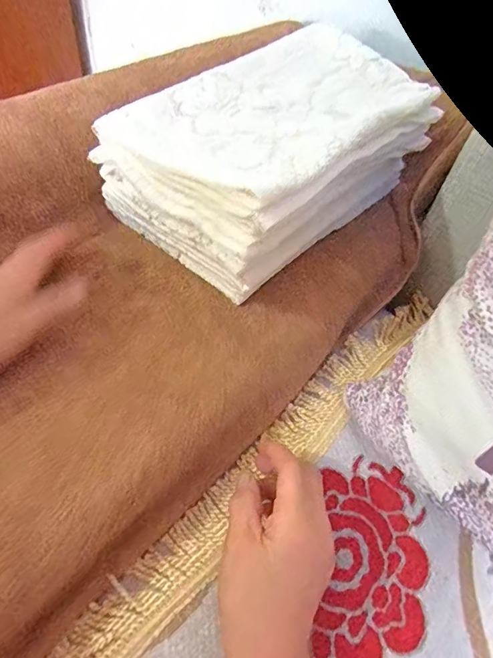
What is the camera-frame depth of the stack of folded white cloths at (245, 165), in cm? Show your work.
Edge pixels: (137, 233), (377, 52)
Actual span across the view ≈ 32.6 cm
Span in the image = √((377 - 137)² + (233 - 52)²) = 301 px
Focal length ≈ 450 px
Depth = focal length × actual span / span in the image = 450 × 32.6 / 301 = 48.7 cm
